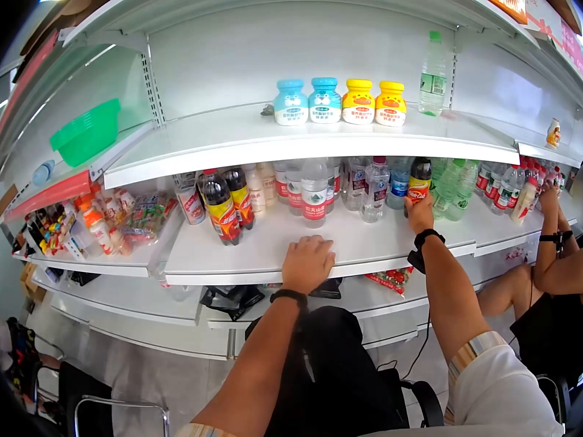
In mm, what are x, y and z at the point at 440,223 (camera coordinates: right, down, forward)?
(465, 15, 589)

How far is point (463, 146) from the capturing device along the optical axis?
307 millimetres

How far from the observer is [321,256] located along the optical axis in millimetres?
502

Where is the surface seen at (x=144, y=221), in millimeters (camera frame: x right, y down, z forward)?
(-445, 10, 569)

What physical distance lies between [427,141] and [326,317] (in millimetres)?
452

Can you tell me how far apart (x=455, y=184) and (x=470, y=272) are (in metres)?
0.559

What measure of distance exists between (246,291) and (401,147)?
713mm

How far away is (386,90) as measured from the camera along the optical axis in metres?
0.313

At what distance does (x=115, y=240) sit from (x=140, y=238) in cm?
8.4

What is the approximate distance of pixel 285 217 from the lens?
2.116 feet

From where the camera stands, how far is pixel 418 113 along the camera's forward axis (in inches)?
17.86

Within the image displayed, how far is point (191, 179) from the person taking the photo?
0.616m

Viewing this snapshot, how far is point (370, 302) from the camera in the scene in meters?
0.715

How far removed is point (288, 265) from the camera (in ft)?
1.597

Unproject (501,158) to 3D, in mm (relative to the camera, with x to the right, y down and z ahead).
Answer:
(447, -131, 306)

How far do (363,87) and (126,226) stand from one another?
0.717 meters

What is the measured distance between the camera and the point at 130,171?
383 millimetres
